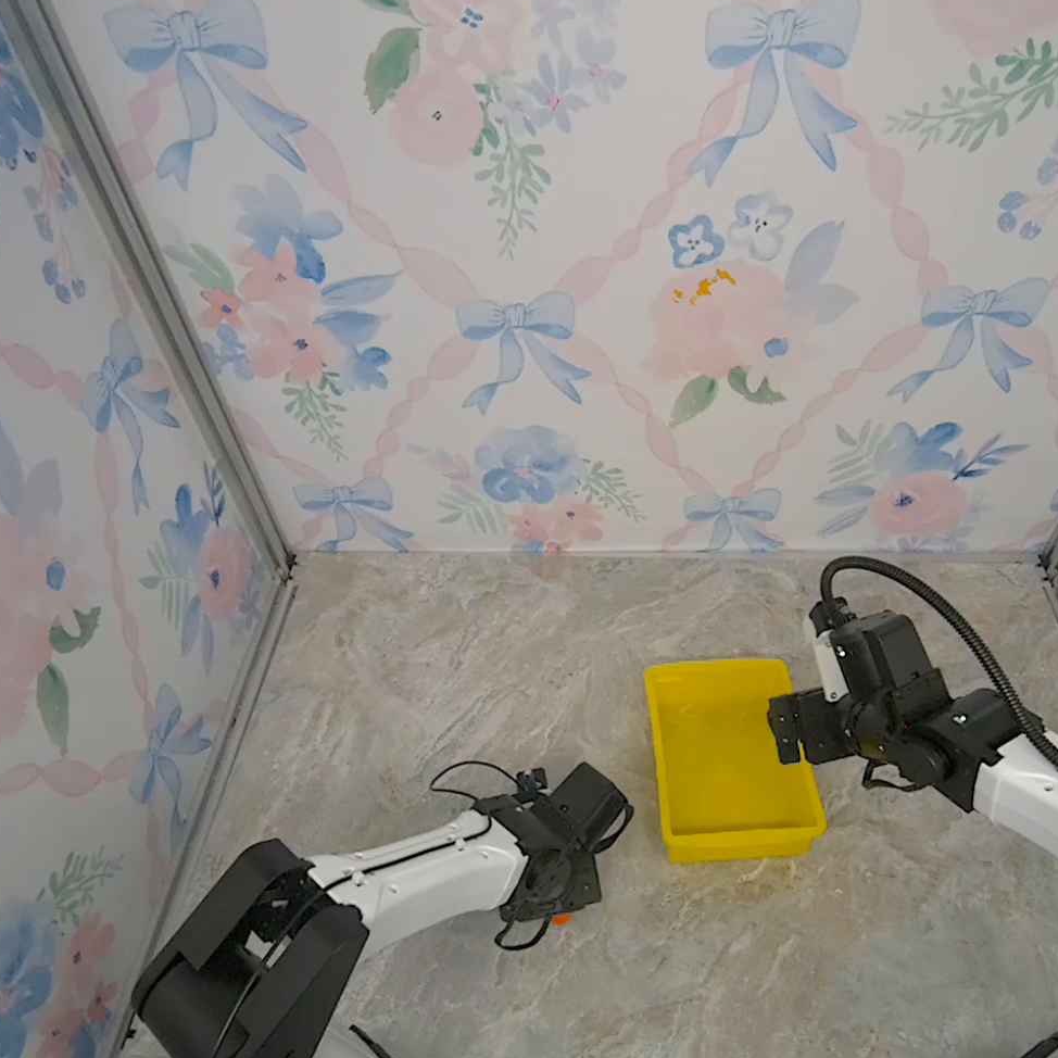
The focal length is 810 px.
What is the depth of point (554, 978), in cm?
84.8
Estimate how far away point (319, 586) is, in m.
1.198
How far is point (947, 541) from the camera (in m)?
1.243
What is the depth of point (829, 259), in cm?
92.1
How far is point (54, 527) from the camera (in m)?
0.775
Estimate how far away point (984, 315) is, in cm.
96.7
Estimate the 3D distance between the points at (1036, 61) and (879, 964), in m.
0.907
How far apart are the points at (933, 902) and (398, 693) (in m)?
0.701
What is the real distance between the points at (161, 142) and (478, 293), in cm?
33.9
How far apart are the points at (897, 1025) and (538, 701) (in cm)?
55.5
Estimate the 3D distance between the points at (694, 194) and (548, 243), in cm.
16.9
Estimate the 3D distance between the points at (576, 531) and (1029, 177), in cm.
70.1
